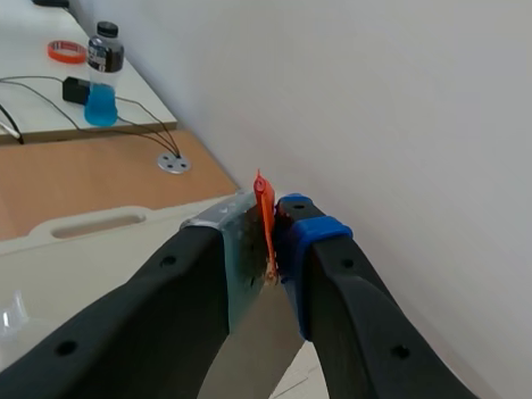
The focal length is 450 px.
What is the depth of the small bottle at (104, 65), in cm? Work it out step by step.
True span: about 22.2 cm
Opposite edges: (101, 126), (107, 21)
Span in pixels = sqrt((107 - 101)^2 + (126 - 21)^2) = 105 px
Distance = focal length * true span / span in pixels = 450 * 22.2 / 105 = 95.1 cm
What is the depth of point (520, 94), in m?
0.533
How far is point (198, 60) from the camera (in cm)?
101.2
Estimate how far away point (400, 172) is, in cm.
67.8
